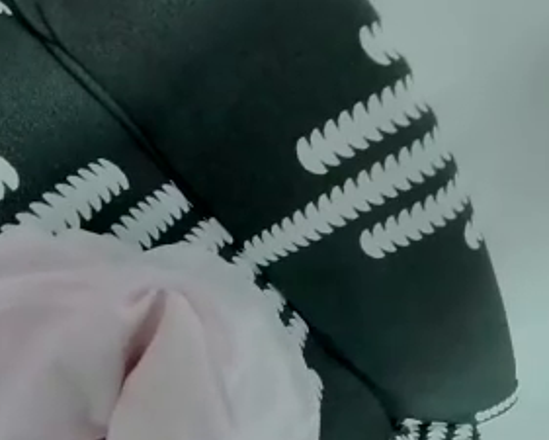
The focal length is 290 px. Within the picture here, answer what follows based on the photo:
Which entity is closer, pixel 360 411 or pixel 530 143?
pixel 530 143

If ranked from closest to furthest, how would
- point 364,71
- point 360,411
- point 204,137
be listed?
point 364,71 < point 204,137 < point 360,411

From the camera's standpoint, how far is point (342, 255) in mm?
393

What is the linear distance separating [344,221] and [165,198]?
23.0cm

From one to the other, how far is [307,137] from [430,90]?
0.168m

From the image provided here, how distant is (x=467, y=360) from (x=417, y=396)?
0.414 feet

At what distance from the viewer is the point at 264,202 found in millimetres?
387

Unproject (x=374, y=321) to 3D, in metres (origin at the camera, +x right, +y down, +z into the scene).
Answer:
(0.158, 0.153, 0.428)

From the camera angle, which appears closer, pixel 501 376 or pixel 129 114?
pixel 129 114

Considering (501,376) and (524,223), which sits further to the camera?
(501,376)

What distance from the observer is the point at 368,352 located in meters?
0.455

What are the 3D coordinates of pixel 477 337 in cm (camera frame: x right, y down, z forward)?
(36.0, 18.2, 42.5)

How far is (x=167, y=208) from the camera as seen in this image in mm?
376

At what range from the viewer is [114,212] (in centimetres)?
31.7

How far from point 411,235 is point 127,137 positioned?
1.267ft

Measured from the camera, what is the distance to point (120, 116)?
374 mm

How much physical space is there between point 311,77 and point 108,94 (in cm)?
24.9

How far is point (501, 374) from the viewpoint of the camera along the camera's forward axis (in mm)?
456

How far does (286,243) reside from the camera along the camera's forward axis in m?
0.404

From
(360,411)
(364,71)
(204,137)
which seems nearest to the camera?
(364,71)

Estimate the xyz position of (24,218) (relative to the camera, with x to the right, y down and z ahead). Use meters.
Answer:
(-0.235, -0.018, 0.242)

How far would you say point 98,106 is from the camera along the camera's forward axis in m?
0.368

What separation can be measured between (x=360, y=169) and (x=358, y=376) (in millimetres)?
373
